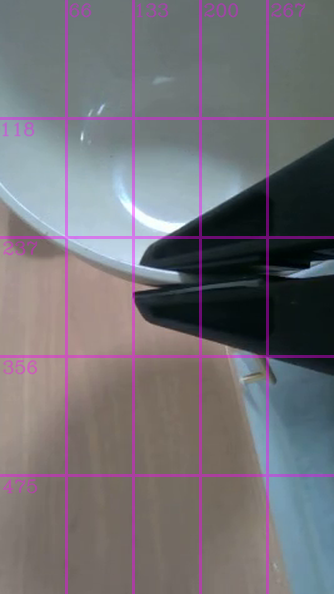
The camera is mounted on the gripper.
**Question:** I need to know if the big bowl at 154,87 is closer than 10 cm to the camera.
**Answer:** no

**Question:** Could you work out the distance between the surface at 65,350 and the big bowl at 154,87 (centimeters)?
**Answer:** 15.7 cm

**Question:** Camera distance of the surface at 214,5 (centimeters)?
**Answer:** 14.8 cm

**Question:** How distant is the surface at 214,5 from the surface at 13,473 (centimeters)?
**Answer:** 23.9 cm

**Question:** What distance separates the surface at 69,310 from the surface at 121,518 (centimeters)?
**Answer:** 13.2 cm

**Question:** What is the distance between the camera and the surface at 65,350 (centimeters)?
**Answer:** 25.1 cm

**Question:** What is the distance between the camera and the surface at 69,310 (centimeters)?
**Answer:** 26.7 cm

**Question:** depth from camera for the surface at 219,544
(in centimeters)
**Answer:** 16.3 cm

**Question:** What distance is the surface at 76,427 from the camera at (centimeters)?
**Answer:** 22.0 cm

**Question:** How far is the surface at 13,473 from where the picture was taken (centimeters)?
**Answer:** 22.2 cm

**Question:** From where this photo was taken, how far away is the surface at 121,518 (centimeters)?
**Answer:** 18.5 cm

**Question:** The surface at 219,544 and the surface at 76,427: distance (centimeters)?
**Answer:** 9.6 cm

